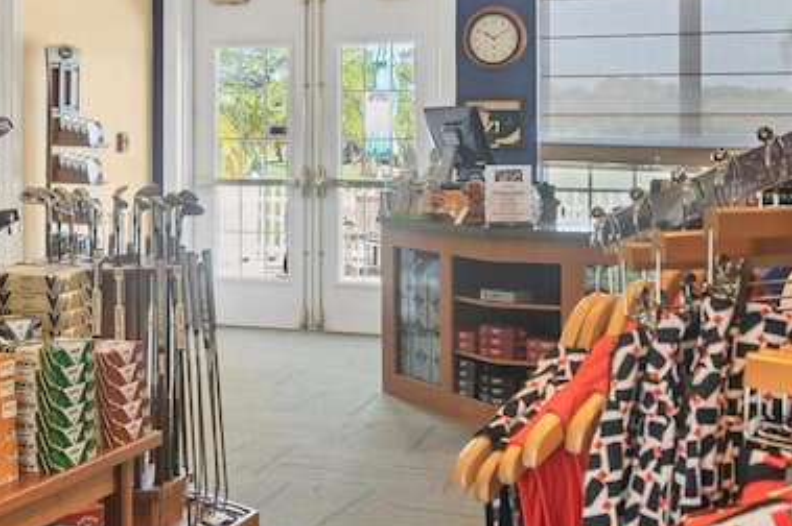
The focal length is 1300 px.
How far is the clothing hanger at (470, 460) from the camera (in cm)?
189.4
